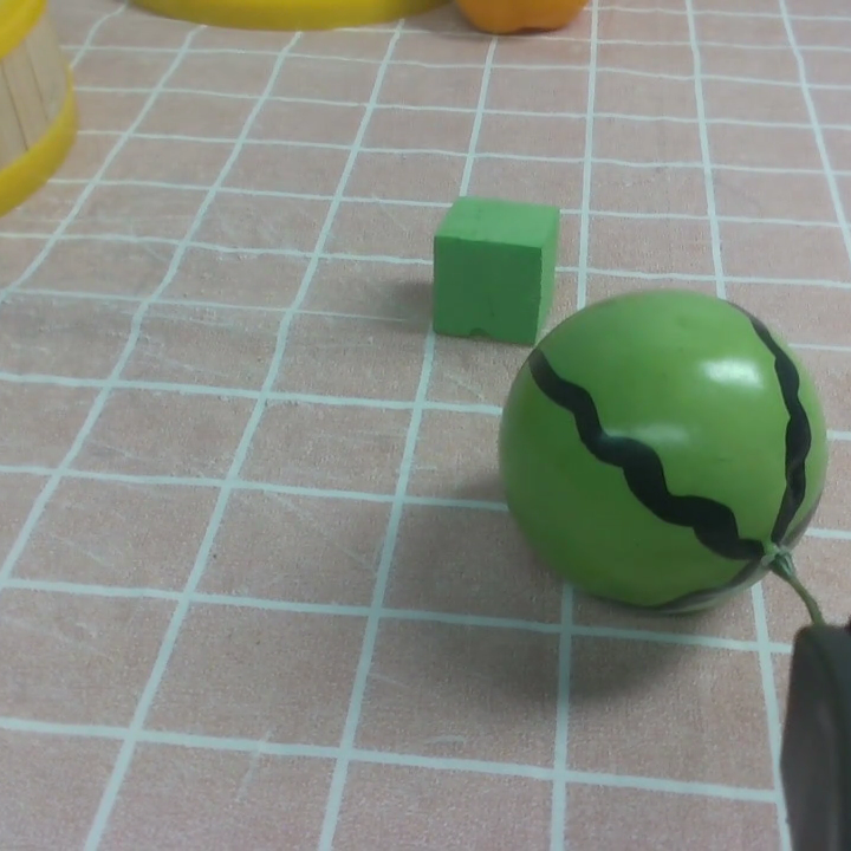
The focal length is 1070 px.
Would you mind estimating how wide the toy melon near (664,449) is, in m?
0.074 meters
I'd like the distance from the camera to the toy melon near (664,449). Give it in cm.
22.3 centimeters
